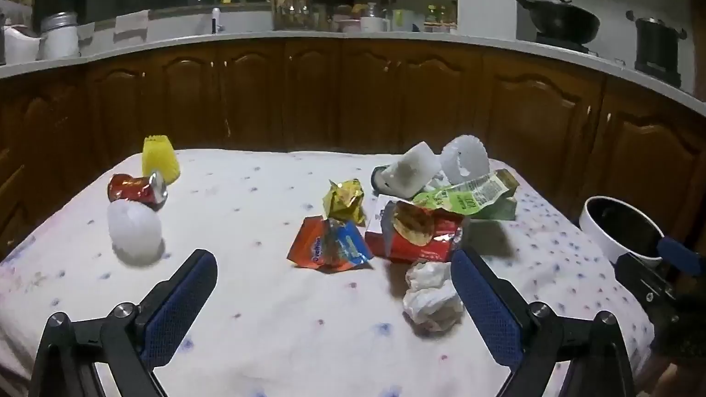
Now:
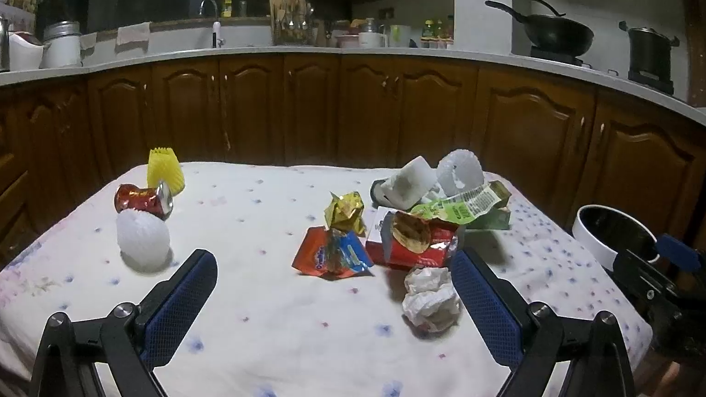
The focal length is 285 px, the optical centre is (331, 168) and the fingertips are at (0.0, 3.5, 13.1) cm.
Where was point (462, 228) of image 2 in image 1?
[468, 218]
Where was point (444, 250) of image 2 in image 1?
[448, 242]
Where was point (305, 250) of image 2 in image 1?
[301, 241]
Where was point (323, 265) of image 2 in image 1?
[320, 257]
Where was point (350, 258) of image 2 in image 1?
[348, 250]
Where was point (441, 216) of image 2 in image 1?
[445, 205]
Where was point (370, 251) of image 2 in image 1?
[370, 242]
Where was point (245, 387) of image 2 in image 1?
[236, 389]
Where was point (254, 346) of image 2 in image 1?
[247, 346]
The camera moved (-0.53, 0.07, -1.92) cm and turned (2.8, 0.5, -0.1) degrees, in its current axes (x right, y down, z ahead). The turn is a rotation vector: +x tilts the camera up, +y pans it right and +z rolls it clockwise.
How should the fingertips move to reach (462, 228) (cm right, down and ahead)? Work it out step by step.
Same point in image 1: (468, 218)
Lens distortion: too large to triangulate
Depth ~ 30.1 cm
Right of the camera ~ 15.2 cm
Down from the camera ~ 6.9 cm
From the fingertips = (right, down, depth) - fingertips = (15.2, 6.9, 30.1) - (0.0, 3.5, 13.1) = (15.2, 3.4, 17.0) cm
Would closing now pinch that exact spot? no
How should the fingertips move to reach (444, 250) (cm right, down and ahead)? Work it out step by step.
Same point in image 1: (448, 242)
Lens distortion: small
With the camera's turn undone = (448, 242) rotated by (-2.8, -0.5, 0.1) degrees = (447, 257)
Disparity in y = 257 - 250 = 7 px, too small to triangulate
Depth ~ 26.5 cm
Right of the camera ~ 11.4 cm
Down from the camera ~ 8.3 cm
From the fingertips = (right, down, depth) - fingertips = (11.4, 8.3, 26.5) - (0.0, 3.5, 13.1) = (11.4, 4.8, 13.4) cm
Would closing now pinch that exact spot? no
